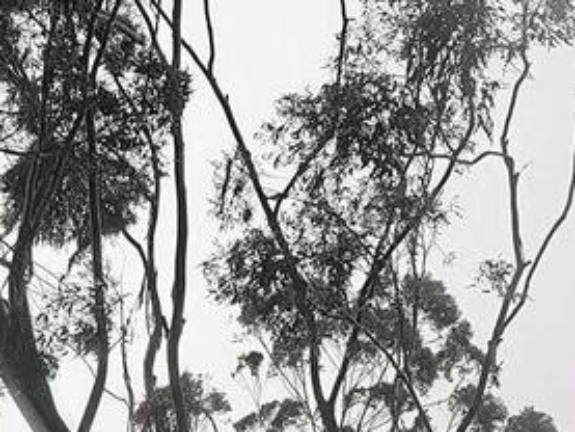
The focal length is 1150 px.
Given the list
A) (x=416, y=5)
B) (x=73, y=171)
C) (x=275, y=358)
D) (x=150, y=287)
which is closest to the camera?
(x=150, y=287)

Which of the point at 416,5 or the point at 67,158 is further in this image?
the point at 416,5

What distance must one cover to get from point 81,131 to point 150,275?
1003mm

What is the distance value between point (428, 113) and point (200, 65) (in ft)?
6.52

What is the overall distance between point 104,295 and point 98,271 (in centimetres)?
44

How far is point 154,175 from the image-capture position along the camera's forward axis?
5880mm

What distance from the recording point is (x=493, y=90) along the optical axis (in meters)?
7.29

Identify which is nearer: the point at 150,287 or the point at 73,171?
the point at 150,287

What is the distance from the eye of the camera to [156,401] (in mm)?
6551

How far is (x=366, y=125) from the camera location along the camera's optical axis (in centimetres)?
687

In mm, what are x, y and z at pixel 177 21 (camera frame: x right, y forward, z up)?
(-500, 5238, 878)

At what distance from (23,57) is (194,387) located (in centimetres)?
394

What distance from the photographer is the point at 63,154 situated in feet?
17.3

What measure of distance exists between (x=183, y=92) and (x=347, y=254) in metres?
1.76

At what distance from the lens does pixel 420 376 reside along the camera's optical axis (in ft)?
31.7

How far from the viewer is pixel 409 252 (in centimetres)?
812

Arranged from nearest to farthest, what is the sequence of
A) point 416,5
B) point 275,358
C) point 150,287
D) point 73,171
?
point 150,287 < point 73,171 < point 416,5 < point 275,358

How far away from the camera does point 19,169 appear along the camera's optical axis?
6311mm

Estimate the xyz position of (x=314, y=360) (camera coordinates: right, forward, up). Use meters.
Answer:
(0.15, 6.35, -0.80)

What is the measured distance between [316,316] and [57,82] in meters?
2.24

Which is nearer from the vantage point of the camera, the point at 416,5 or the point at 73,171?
the point at 73,171

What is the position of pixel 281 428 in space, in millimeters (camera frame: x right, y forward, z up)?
(-51, 9642, -1791)

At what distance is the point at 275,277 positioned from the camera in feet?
21.7
